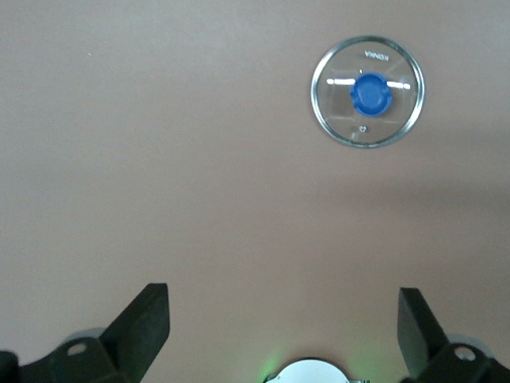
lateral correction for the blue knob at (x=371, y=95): Right.
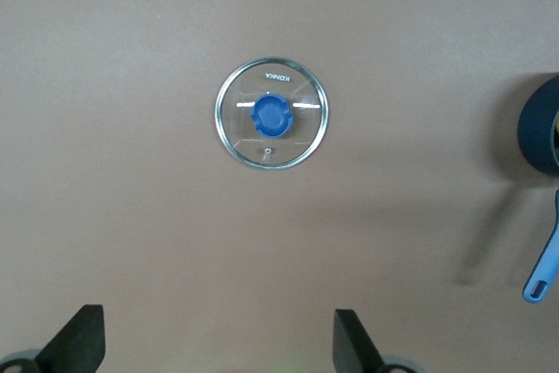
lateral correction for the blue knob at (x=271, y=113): Right.
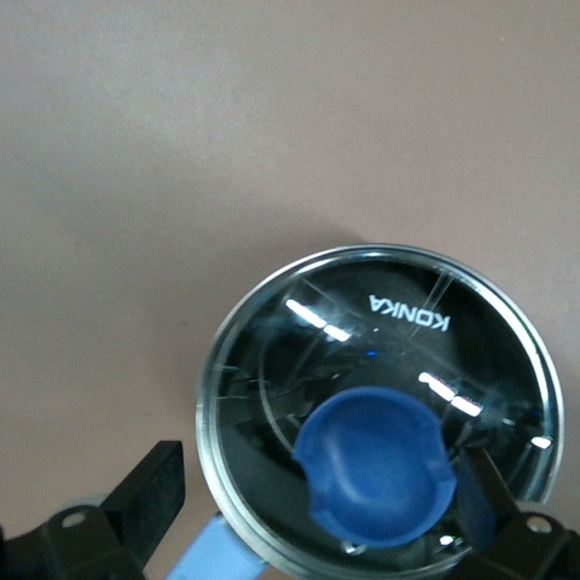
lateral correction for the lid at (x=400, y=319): Right.
